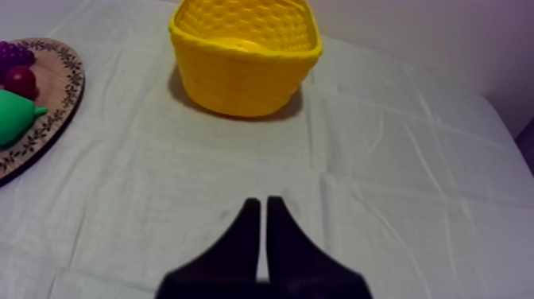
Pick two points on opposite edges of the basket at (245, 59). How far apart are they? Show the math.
Physical size ≈ 15.6 cm
Opposite edges: (176, 58), (318, 58)
Apparent size = 318 - 176 = 142 px
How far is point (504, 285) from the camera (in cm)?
30.5
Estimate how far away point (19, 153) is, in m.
0.246
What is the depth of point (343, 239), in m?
0.302
